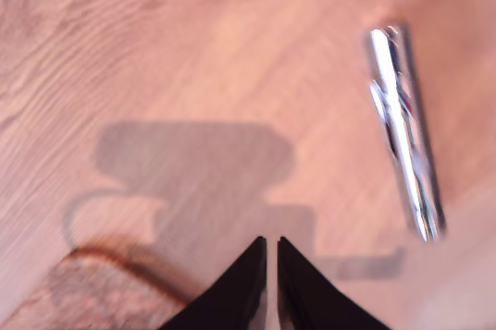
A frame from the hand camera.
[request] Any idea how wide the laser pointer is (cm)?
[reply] 2.2 centimetres, roughly.
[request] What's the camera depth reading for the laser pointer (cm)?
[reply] Roughly 21.0 centimetres from the viewpoint.
